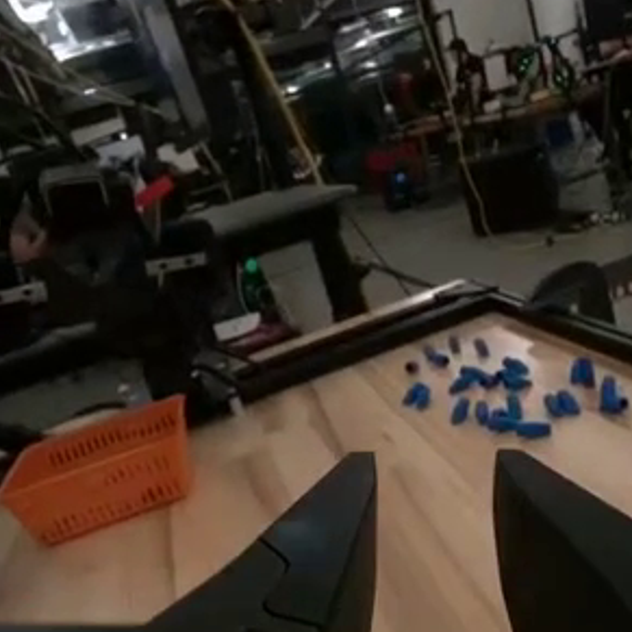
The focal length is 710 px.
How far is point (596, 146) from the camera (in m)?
5.201
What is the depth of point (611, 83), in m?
4.496
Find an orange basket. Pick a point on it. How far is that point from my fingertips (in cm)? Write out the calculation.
Where the fingertips would meet: at (434, 479), depth: about 10.9 cm
Orange basket: at (107, 472), depth: about 55.6 cm
Forward = object depth - fingertip depth = 55.6 - 10.9 = 44.7 cm
Right of the fingertips: about -21.4 cm
Down from the fingertips: about 7.1 cm
Total distance = sqrt(forward^2 + right^2 + down^2) = sqrt(44.7^2 + (-21.4)^2 + 7.1^2) = 50.1 cm
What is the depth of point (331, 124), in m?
5.515
